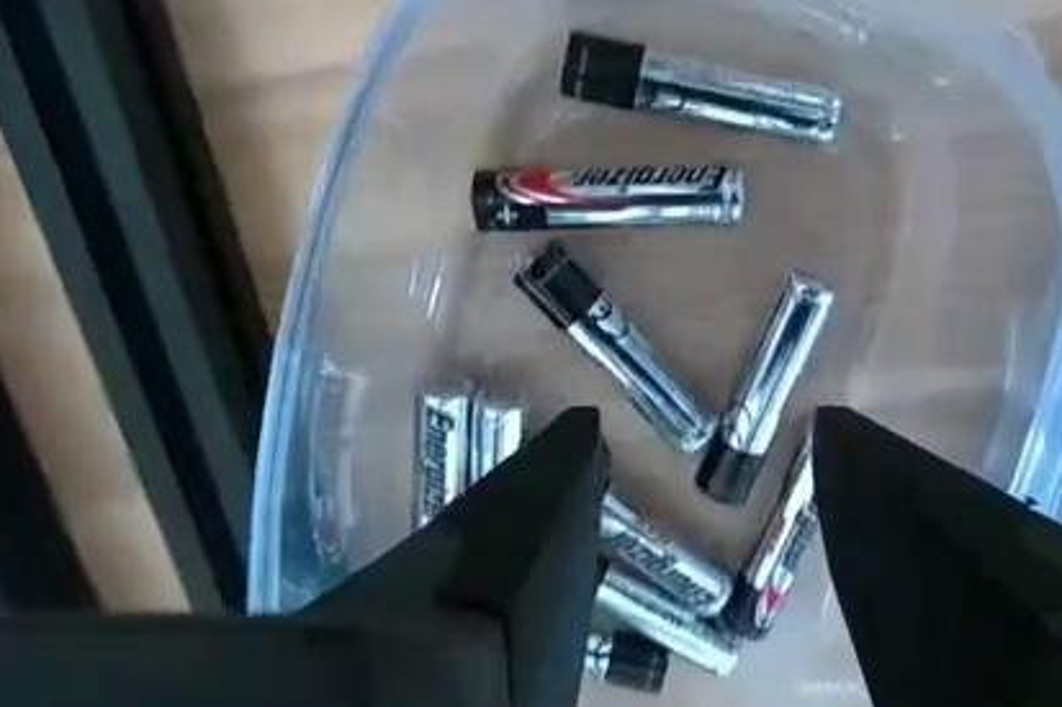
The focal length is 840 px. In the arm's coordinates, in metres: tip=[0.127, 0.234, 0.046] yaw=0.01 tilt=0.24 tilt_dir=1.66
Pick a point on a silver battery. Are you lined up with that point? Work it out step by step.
Silver battery: pixel (651, 554)
Where the gripper would land: (702, 395)
Gap right in the picture ≈ -0.008 m
Gap up in the picture ≈ -0.029 m
Picture right, in the arm's axes = (cos(yaw), sin(yaw)) = (cos(0.01), sin(0.01)) = (1.000, 0.010)
Picture up, in the arm's axes = (-sin(yaw), cos(yaw)) = (-0.010, 1.000)
Move = gap right · picture right + gap up · picture up = -0.008 · (1.000, 0.010) + (-0.029) · (-0.010, 1.000) = (-0.008, -0.029) m
New position = tip + move = (0.127, 0.234) + (-0.008, -0.029) = (0.119, 0.205) m
Length of the move = √((-0.008)² + (-0.029)²) = 0.030 m
Lined up (within 0.02 m)? 0.030 ≥ 0.02, so no
